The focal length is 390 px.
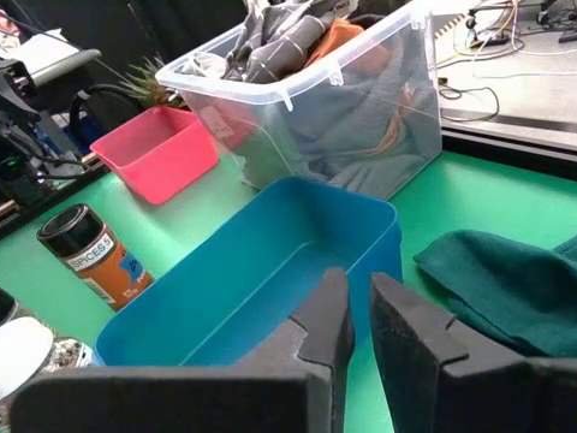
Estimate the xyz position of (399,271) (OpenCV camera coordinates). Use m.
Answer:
(0.075, 0.037, 0.256)

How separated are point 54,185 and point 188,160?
312 mm

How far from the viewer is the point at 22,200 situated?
666 millimetres

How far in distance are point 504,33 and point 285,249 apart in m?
3.086

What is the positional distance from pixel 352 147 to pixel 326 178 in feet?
0.105

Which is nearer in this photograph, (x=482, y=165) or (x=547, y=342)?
(x=547, y=342)

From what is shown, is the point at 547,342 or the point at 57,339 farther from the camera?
the point at 57,339

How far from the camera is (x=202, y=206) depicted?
0.485 m

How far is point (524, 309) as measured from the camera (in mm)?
203

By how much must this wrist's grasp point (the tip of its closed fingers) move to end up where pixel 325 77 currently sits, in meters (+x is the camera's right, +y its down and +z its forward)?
(0.003, -0.106, 0.135)

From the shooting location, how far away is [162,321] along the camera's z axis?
0.965 feet

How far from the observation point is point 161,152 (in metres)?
0.505

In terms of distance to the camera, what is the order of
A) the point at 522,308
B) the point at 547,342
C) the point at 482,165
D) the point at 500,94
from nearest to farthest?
the point at 547,342, the point at 522,308, the point at 482,165, the point at 500,94

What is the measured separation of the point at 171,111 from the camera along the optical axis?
2.040 ft

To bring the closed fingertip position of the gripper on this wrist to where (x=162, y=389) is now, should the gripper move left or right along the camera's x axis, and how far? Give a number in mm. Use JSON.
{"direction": "left", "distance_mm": 31}

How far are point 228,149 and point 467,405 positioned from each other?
1.328 ft

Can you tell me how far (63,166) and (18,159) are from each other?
7.9cm

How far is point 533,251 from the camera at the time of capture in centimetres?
19.5

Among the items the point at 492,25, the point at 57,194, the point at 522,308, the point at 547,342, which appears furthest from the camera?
the point at 492,25

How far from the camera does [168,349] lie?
0.977 feet

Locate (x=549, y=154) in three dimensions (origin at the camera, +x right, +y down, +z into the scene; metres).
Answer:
(0.210, -0.050, 0.293)

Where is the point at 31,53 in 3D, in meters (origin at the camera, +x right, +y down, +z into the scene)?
(-0.632, -0.403, 1.016)

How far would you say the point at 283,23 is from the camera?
358 millimetres

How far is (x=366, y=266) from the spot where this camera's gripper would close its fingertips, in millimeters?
122

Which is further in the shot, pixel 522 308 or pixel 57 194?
pixel 57 194

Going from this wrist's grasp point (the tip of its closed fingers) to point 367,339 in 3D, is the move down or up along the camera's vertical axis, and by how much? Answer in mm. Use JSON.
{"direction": "down", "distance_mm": 63}

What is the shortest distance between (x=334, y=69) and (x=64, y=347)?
0.761 ft
